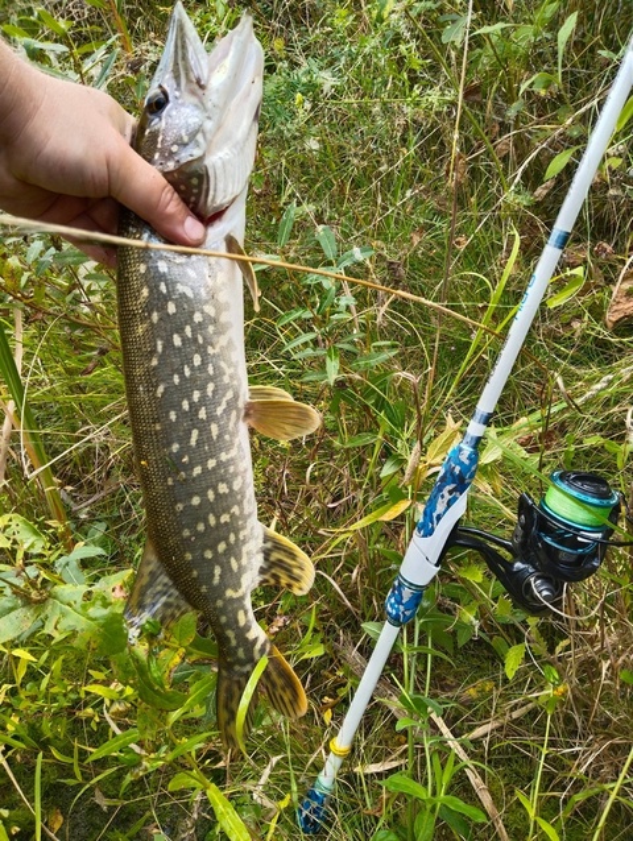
How wide do my fingers need to spread to hold the spinning reel near (550, 539)? -> 6.5 cm
Length of the straight line joining the spinning reel near (550, 539) and the broad green leaf near (563, 40)? -> 41.9 cm
Of the broad green leaf near (563, 40) and the spinning reel near (550, 539), which sits deeper in the scene? -> The broad green leaf
